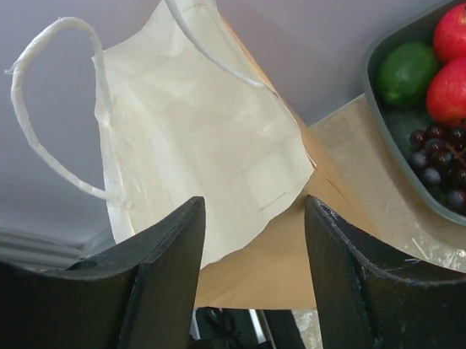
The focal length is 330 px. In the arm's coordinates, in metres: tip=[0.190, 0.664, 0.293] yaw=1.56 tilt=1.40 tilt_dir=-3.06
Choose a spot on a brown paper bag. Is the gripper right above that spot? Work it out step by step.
Brown paper bag: at (265, 276)
Going straight down, the gripper lands at: (283, 225)
Offset right in the image ≈ -0.035 m
Offset up in the image ≈ -0.015 m
Image right, in the arm's axes = (cos(yaw), sin(yaw)) = (cos(1.56), sin(1.56)) = (0.011, 1.000)
Image up, in the arm's axes = (-sin(yaw), cos(yaw)) = (-1.000, 0.011)
Move = offset right × image right + offset up × image up = -0.035 × (0.011, 1.000) + (-0.015) × (-1.000, 0.011) = (0.015, -0.035) m
New position = tip + move = (0.190, 0.664) + (0.015, -0.035) = (0.205, 0.629) m
Length of the move = √(0.015² + (-0.035)²) = 0.038 m
Lined up (within 0.02 m)? 0.038 ≥ 0.02, so no
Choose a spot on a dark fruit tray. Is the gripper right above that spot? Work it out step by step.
Dark fruit tray: at (397, 124)
Going straight down, the gripper lands at: (283, 225)
Offset right in the image ≈ 0.067 m
Offset up in the image ≈ 0.176 m
Image right, in the arm's axes = (cos(yaw), sin(yaw)) = (cos(1.56), sin(1.56)) = (0.011, 1.000)
Image up, in the arm's axes = (-sin(yaw), cos(yaw)) = (-1.000, 0.011)
Move = offset right × image right + offset up × image up = 0.067 × (0.011, 1.000) + 0.176 × (-1.000, 0.011) = (-0.175, 0.069) m
New position = tip + move = (0.190, 0.664) + (-0.175, 0.069) = (0.015, 0.733) m
Length of the move = √((-0.175)² + 0.069²) = 0.188 m
Lined up (within 0.02 m)? 0.188 ≥ 0.02, so no
